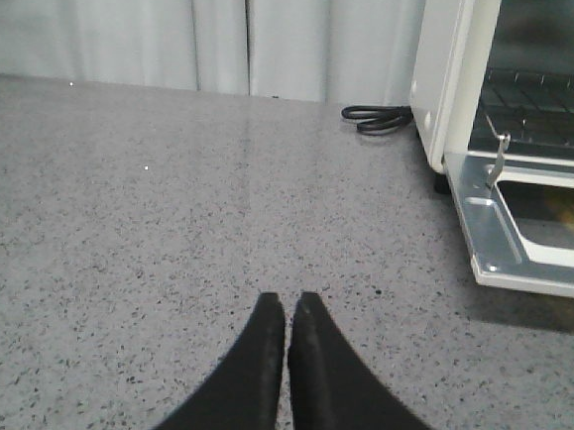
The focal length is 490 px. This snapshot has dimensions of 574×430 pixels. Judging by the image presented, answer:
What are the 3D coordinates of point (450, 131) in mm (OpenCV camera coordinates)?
(128, -66, 380)

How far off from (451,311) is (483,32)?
0.657ft

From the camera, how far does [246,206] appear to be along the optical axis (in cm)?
38.0

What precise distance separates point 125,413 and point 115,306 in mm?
72

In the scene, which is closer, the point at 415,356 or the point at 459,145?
the point at 415,356

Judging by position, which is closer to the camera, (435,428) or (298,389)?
(298,389)

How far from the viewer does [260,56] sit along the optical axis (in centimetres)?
64.2

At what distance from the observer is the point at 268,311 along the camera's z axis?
101 millimetres

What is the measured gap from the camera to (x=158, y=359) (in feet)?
0.783

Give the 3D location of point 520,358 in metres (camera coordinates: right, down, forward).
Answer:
(0.117, 0.072, 0.251)

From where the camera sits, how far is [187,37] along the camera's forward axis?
25.24 inches

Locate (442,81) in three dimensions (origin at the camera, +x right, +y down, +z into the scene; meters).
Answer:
(0.121, -0.104, 0.377)

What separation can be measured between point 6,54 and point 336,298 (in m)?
0.639

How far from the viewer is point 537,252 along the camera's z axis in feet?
0.903

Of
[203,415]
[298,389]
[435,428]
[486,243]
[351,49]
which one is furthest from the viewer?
[351,49]

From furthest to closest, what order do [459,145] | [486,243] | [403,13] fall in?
[403,13] → [459,145] → [486,243]

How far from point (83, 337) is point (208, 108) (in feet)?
1.313

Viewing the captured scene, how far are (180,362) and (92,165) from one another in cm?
25.5

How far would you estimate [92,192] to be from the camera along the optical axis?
1.267ft

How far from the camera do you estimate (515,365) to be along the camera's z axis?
24.6 cm

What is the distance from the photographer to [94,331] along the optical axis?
25.3 centimetres

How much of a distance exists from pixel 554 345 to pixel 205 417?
0.249 m

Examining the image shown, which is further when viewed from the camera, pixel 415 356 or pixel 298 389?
pixel 415 356
